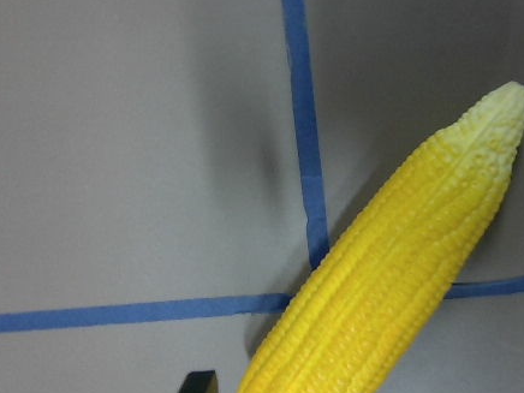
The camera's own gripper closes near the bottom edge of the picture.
**Question:** How far are you from the corn seen at 355,316? Measure from the fingertips.
**Answer:** Approximately 2.5 inches.

